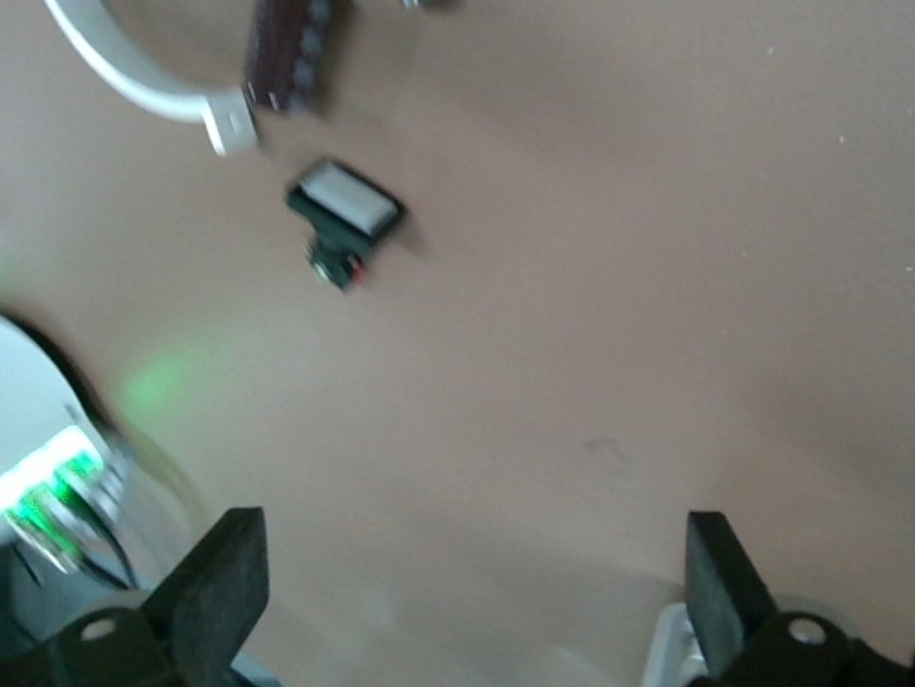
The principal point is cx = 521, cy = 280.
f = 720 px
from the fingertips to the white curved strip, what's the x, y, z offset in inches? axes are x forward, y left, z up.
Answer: 7.7, 8.6, 7.9
